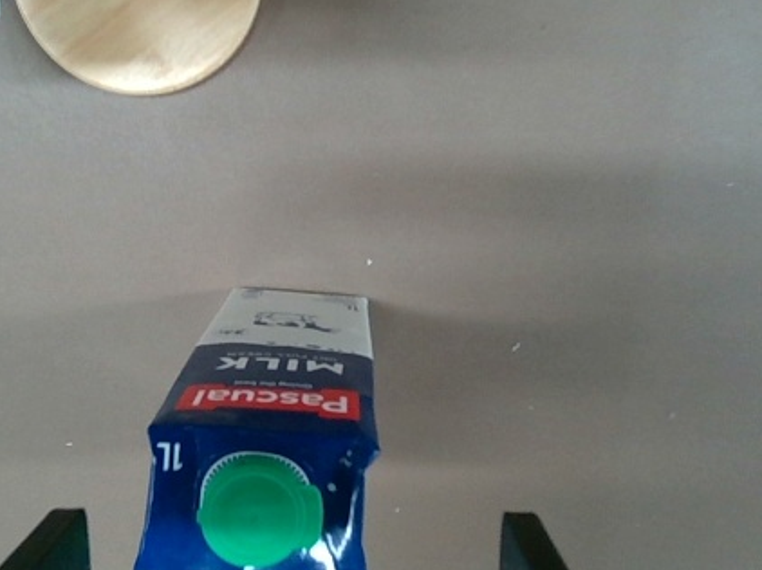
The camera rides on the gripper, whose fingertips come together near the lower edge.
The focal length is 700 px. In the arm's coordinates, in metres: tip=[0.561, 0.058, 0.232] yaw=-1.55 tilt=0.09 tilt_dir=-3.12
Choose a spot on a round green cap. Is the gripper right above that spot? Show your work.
Round green cap: pixel (262, 511)
Where the gripper would land: (301, 486)
Gap right in the picture: about -0.011 m
Gap up in the picture: about -0.007 m
Picture right, in the arm's axes = (cos(yaw), sin(yaw)) = (cos(-1.55), sin(-1.55)) = (0.021, -1.000)
Picture up, in the arm's axes = (-sin(yaw), cos(yaw)) = (1.000, 0.021)
Move = gap right * picture right + gap up * picture up = -0.011 * (0.021, -1.000) + (-0.007) * (1.000, 0.021) = (-0.007, 0.011) m
New position = tip + move = (0.561, 0.058) + (-0.007, 0.011) = (0.554, 0.069) m
Length of the move = sqrt((-0.007)^2 + 0.011^2) = 0.013 m
Lined up (within 0.02 m)? 0.013 < 0.02, so yes
